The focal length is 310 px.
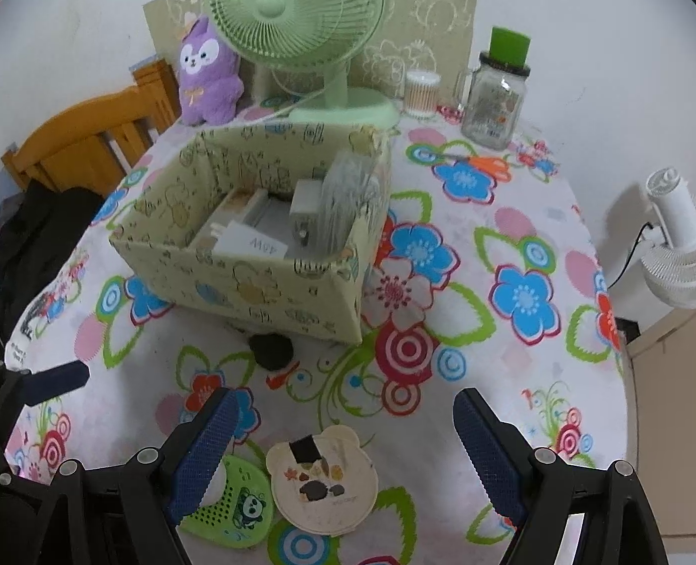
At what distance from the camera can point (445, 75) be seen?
17.07 inches

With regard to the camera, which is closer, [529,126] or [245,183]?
[245,183]

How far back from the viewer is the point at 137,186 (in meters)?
0.389

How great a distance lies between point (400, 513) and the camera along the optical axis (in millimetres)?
169

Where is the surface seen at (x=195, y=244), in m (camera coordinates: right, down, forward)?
(-0.146, -0.039, 0.270)

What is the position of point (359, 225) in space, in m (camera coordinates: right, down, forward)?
(0.007, -0.033, 0.176)

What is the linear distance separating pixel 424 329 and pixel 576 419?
0.538ft

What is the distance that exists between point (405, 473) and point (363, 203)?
0.609ft

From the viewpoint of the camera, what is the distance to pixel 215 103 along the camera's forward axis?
1.413 ft

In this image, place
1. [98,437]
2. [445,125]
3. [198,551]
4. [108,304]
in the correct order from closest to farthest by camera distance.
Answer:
[198,551]
[98,437]
[108,304]
[445,125]

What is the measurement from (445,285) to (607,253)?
2.525 feet

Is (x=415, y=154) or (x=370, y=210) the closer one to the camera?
(x=370, y=210)

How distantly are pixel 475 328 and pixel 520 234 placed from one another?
0.138 meters

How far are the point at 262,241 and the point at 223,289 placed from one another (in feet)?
0.215

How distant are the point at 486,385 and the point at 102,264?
44.7 centimetres

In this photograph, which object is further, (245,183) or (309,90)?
(309,90)

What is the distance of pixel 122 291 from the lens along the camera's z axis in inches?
10.98

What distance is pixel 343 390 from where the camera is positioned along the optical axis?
221 mm

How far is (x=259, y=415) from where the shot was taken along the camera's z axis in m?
0.212

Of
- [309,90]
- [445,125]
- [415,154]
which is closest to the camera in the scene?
[415,154]

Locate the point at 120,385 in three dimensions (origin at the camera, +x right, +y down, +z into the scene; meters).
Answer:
(-0.216, 0.092, 0.222)

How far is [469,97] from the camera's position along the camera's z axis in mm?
361

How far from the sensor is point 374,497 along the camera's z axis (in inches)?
6.71
